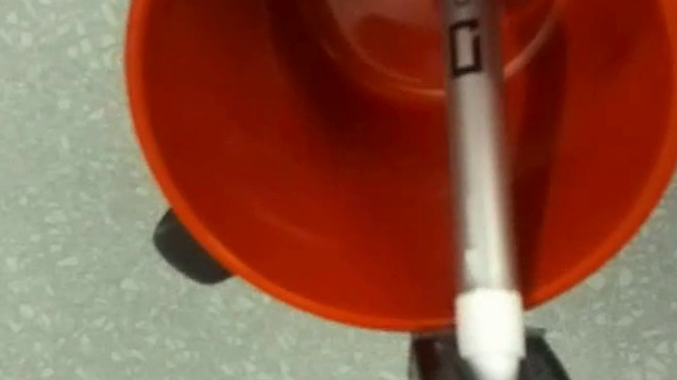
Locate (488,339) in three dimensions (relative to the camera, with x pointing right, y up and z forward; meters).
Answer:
(0.025, -0.025, 0.157)

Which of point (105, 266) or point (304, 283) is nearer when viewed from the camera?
point (304, 283)

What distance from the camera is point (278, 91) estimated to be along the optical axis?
0.678ft

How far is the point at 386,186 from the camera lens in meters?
0.209

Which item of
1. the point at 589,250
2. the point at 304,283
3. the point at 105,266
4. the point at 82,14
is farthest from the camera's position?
the point at 105,266

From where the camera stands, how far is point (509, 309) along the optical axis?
0.159 meters

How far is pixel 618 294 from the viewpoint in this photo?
262 millimetres

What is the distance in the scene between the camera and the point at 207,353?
300 millimetres

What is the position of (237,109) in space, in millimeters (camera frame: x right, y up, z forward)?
(-20, 16, 190)

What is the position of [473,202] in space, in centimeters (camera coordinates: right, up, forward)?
(2.3, -0.2, 16.3)

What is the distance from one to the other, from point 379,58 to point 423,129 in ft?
0.065

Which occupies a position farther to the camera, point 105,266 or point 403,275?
point 105,266

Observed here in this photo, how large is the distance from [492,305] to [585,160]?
0.115ft

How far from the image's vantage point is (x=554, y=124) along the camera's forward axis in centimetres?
19.3

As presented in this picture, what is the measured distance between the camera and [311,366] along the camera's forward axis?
0.295m

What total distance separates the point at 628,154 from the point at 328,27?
88mm

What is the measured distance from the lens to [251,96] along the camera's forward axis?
197mm

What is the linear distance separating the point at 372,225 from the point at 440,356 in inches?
1.84

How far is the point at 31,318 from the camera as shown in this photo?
1.002ft

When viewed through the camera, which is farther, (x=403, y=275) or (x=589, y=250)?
(x=403, y=275)

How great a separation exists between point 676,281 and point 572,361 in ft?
0.126

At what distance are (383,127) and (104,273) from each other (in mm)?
115

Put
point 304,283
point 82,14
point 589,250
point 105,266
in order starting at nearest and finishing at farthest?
point 589,250, point 304,283, point 82,14, point 105,266
